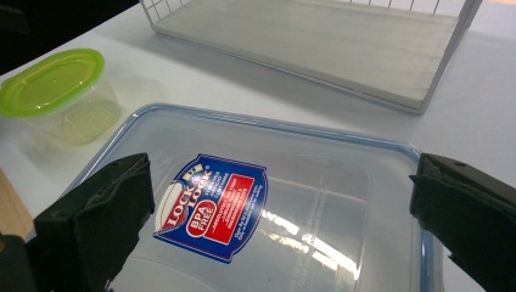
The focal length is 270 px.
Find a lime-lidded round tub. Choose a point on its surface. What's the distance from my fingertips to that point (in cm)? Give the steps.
Where the fingertips would meet: pixel (278, 161), depth: about 11.2 cm
Lime-lidded round tub: pixel (57, 95), depth: about 24.3 cm
Forward = object depth - fingertip depth = 24.3 - 11.2 = 13.1 cm
Right of the fingertips: about -19.4 cm
Down from the fingertips: about -5.3 cm
Distance = sqrt(forward^2 + right^2 + down^2) = sqrt(13.1^2 + (-19.4)^2 + (-5.3)^2) = 24.0 cm
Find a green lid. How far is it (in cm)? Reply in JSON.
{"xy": [37, 91], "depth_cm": 25.4}
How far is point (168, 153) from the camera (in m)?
0.255
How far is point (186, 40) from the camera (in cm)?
37.9
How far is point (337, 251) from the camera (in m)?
0.176
